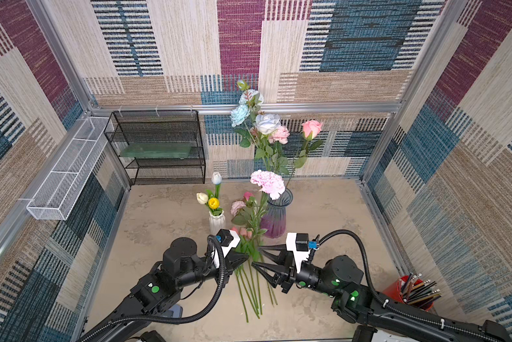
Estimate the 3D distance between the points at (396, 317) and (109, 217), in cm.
109.2
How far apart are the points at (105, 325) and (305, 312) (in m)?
0.629
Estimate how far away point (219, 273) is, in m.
0.594
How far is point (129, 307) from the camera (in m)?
0.497
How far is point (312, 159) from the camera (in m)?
1.202
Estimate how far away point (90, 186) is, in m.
0.971
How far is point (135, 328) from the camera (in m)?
0.483
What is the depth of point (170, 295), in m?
0.524
